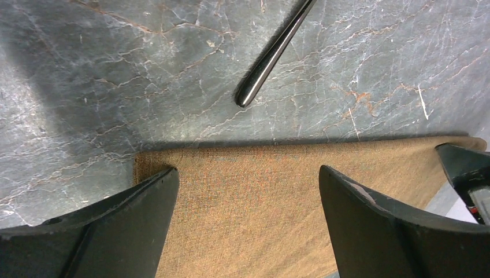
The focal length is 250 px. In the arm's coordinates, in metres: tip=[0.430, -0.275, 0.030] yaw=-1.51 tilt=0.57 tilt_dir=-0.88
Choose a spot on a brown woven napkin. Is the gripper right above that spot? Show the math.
Brown woven napkin: pixel (247, 231)
Going straight down, the gripper lands at: (231, 153)
Offset right in the picture ≈ 0.013 m
Offset up in the picture ≈ -0.091 m
Picture right, in the arm's axes = (cos(yaw), sin(yaw)) = (cos(-1.51), sin(-1.51)) = (0.061, -0.998)
Picture up, in the arm's axes = (-sin(yaw), cos(yaw)) = (0.998, 0.061)
Move = offset right × picture right + offset up × picture up = 0.013 × (0.061, -0.998) + (-0.091) × (0.998, 0.061) = (-0.090, -0.019) m
New position = tip + move = (0.430, -0.275) + (-0.090, -0.019) = (0.340, -0.294) m
Distance to move = √((-0.090)² + (-0.019)²) = 0.092 m
Lined up (within 0.02 m)? 0.092 ≥ 0.02, so no
